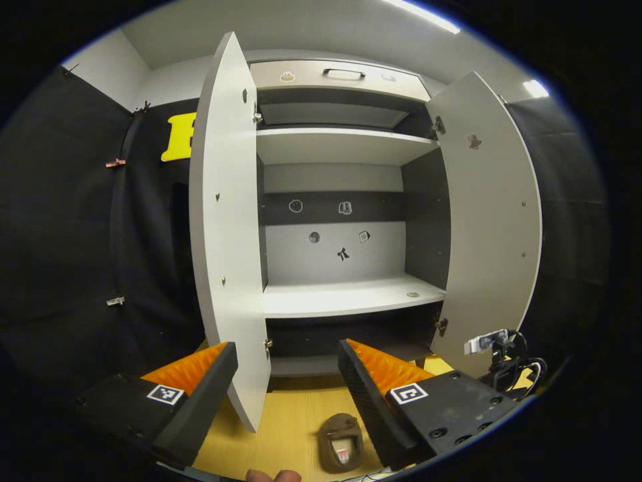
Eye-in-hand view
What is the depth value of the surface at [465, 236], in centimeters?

43.3 cm

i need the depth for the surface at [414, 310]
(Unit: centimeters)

64.8 cm

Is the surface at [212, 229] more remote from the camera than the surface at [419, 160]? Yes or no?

No

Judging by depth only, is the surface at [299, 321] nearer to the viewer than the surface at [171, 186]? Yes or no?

Yes

